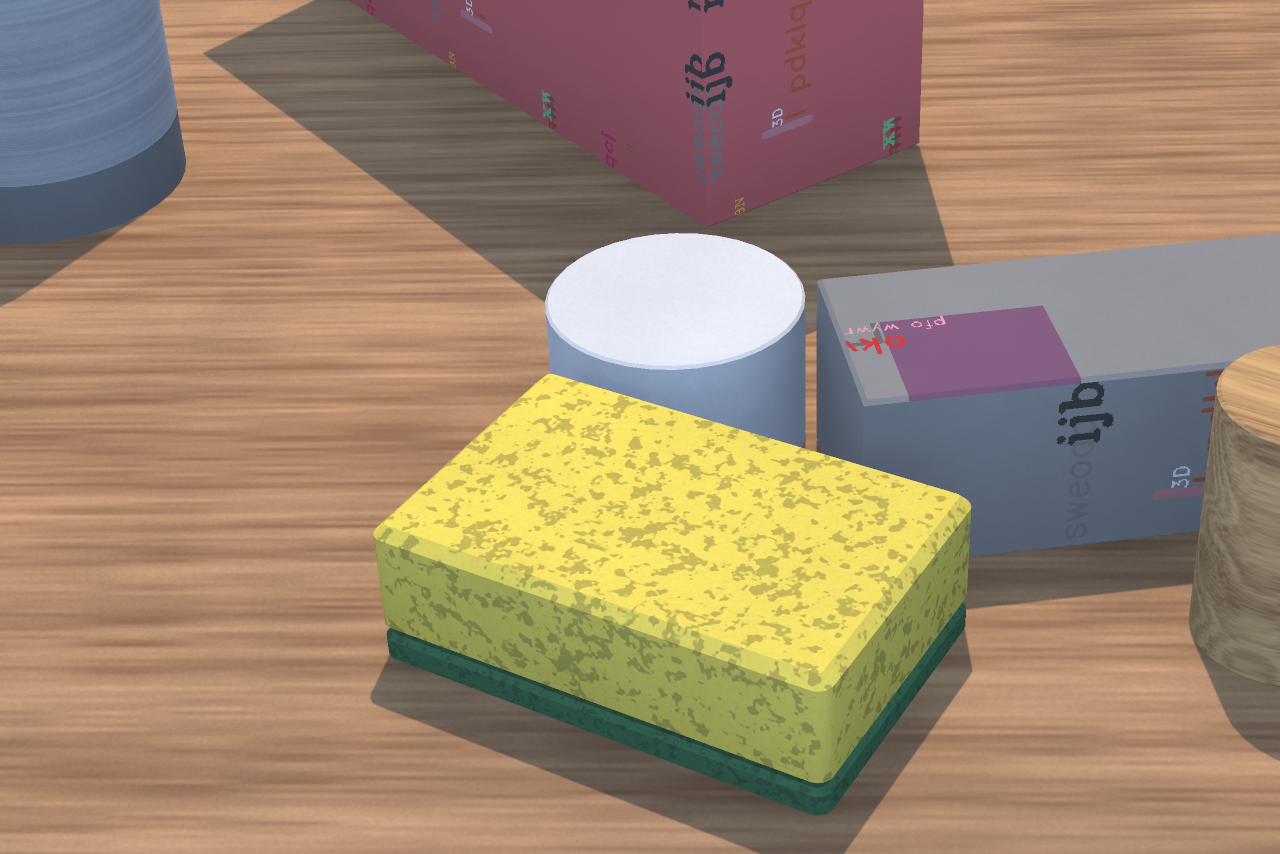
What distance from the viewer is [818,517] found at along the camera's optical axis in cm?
38.5

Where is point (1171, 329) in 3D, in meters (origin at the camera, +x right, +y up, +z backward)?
(0.095, 0.018, -0.413)

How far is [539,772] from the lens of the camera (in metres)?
0.379

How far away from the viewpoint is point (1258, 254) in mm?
434

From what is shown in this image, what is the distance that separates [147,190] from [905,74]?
0.180 m

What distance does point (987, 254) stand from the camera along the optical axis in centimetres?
51.1

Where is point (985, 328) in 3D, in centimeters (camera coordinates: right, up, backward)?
(6.2, 1.8, -41.6)

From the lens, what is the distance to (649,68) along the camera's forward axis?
52.0 cm

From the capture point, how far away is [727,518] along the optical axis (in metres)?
0.386

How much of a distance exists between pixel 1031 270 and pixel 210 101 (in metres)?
0.248

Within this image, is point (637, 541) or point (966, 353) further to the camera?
point (966, 353)

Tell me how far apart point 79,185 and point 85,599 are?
0.458ft

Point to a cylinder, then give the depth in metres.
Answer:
[686,329], 0.430 metres

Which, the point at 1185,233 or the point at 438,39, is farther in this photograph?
the point at 438,39

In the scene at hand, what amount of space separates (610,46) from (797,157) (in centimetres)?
5.0

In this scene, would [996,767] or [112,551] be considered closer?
[996,767]

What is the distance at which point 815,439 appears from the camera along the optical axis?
17.89 inches

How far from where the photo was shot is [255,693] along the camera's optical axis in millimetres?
398
